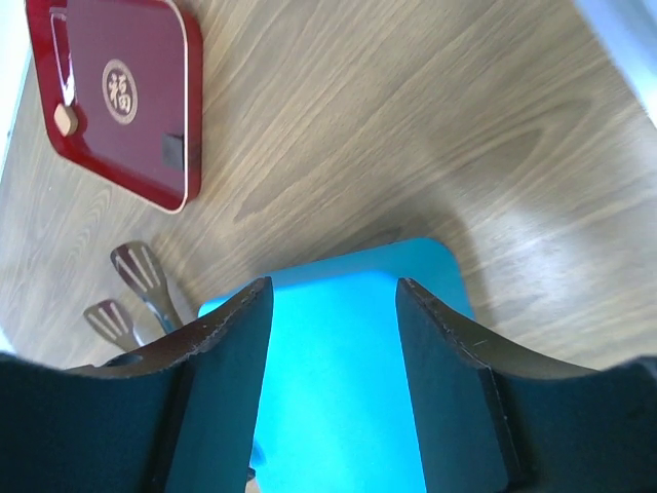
How far is the spot at pixel (464, 173) from where the picture was taken?
(a) 0.114 m
(b) 0.221 m
Answer:
b
Is the camera closer to the spot at pixel (559, 70) than to the spot at pixel (311, 270)?
(a) Yes
(b) No
Answer:
a
Range to the spot at pixel (514, 331)?
(a) 0.232 m
(b) 0.515 m
(c) 0.767 m
(d) 0.346 m
Answer:
a
Would you say the spot at pixel (439, 236) or the spot at pixel (231, 62) is farther from the camera?
(a) the spot at pixel (439, 236)
(b) the spot at pixel (231, 62)
Answer:
b
